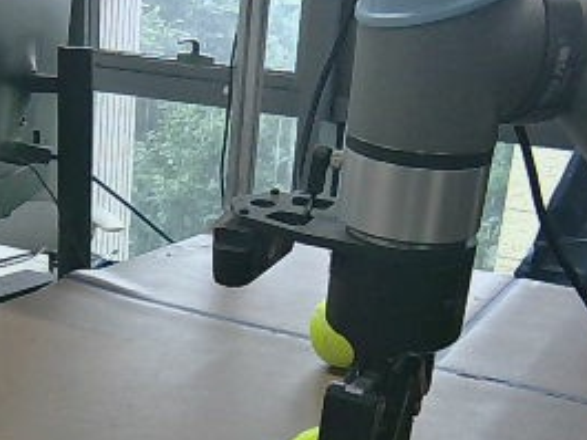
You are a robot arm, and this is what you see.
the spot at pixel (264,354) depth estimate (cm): 92
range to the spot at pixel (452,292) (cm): 49
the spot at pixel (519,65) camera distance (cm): 47
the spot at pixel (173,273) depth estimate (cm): 117
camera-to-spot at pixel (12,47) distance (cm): 115
